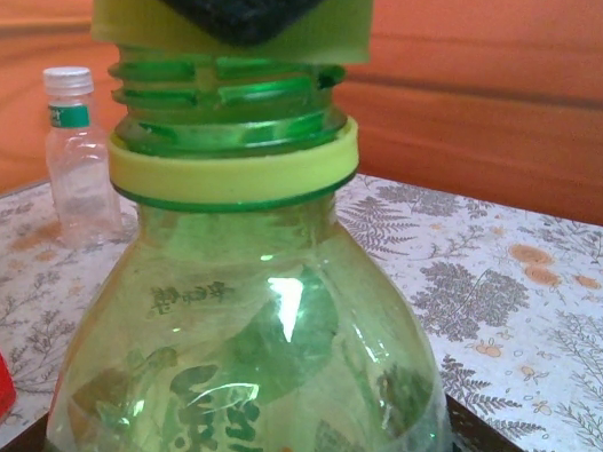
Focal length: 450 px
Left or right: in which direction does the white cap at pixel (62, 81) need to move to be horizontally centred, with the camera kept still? Right
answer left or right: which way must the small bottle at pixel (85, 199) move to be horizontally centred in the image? Right
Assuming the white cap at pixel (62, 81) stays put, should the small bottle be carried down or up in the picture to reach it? Up
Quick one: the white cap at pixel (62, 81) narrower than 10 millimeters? Nope
